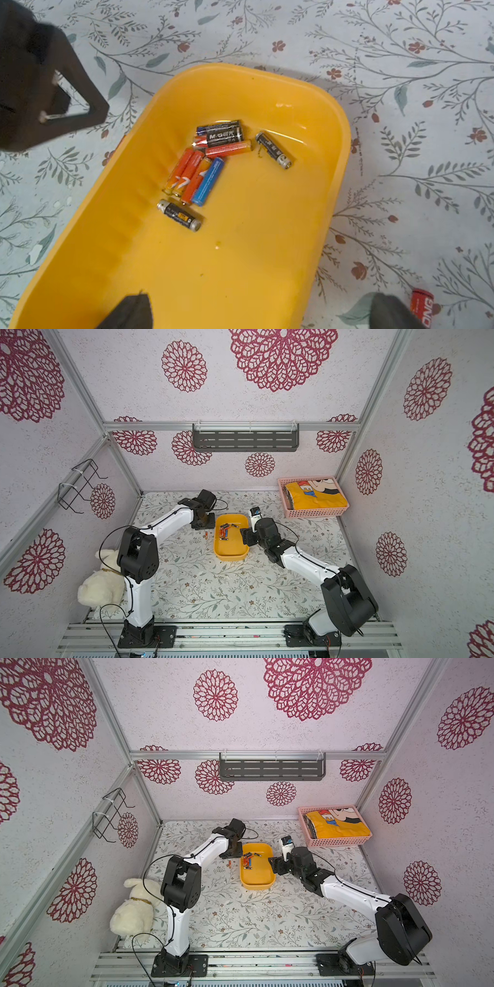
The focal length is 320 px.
Horizontally, the red battery located at <421, 301> is offset from the gripper to the right.
The approach depth from the fingertips to the red battery located at <421, 301> is about 3.3 in.
Horizontally, the yellow storage box located at <339, 148> is offset from the gripper to the right.
